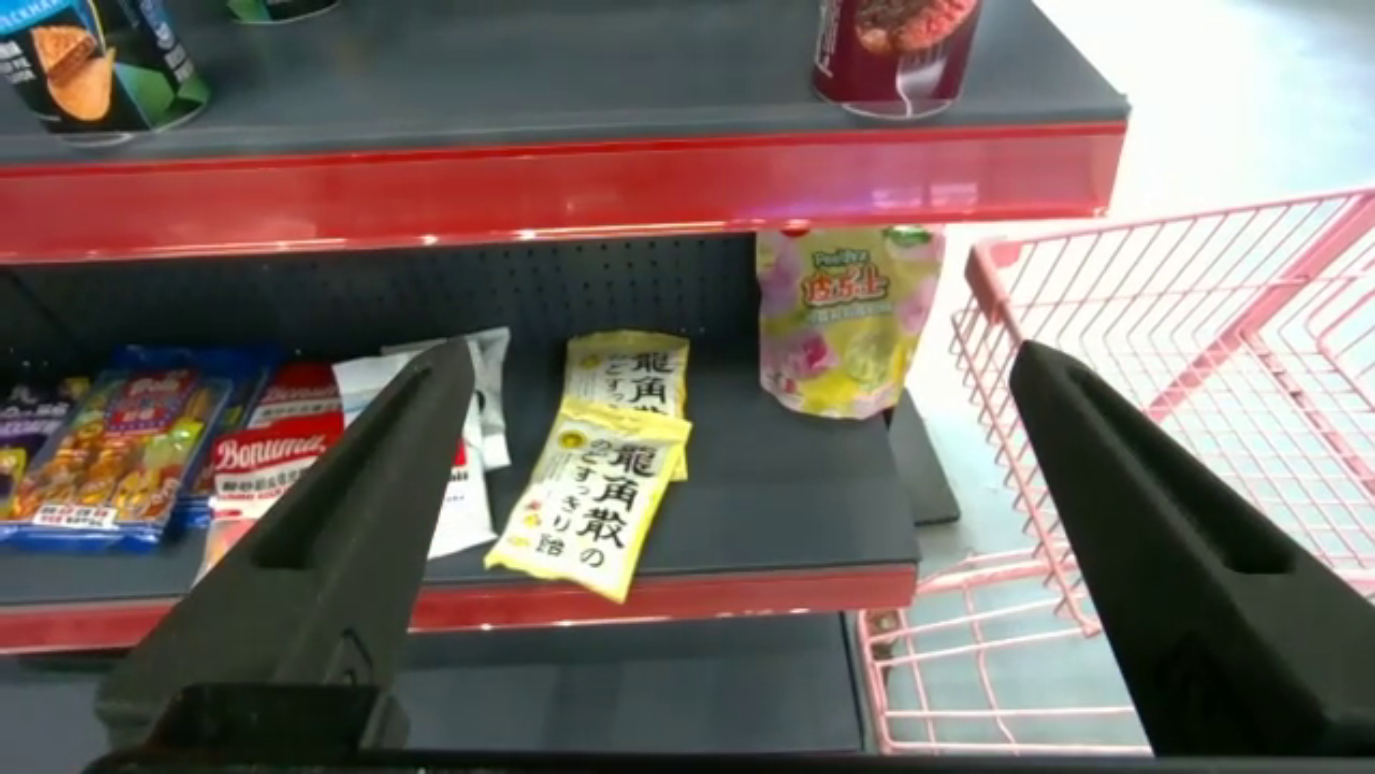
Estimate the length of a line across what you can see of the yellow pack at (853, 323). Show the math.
True size: about 15.4 cm
Edges: (761, 327), (926, 320)
Size in pixels = sqrt((926 - 761)^2 + (327 - 320)^2) = 165 px
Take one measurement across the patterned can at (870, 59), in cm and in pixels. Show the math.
True size: about 6.0 cm
Edges: (815, 59), (967, 59)
Size in pixels = 967 - 815 = 152 px
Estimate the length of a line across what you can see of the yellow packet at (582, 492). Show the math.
True size: about 12.2 cm
Edges: (533, 473), (653, 520)
Size in pixels = sqrt((653 - 533)^2 + (520 - 473)^2) = 129 px
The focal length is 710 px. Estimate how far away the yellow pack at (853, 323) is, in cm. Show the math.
Depth = focal length * true size / size in pixels = 710 * 15.4 / 165 = 66.3 cm
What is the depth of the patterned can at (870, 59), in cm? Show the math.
Depth = focal length * true size / size in pixels = 710 * 6.0 / 152 = 28.0 cm
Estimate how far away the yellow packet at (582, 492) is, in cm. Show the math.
Depth = focal length * true size / size in pixels = 710 * 12.2 / 129 = 67.1 cm
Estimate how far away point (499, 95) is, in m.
0.315
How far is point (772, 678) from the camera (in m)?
0.930
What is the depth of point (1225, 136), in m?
1.911
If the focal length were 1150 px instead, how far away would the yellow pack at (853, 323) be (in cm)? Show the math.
Depth = focal length * true size / size in pixels = 1150 * 15.4 / 165 = 107.3 cm
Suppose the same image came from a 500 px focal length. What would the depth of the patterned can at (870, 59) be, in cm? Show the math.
Depth = focal length * true size / size in pixels = 500 * 6.0 / 152 = 19.7 cm
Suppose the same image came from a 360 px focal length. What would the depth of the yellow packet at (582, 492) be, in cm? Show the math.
Depth = focal length * true size / size in pixels = 360 * 12.2 / 129 = 34.0 cm
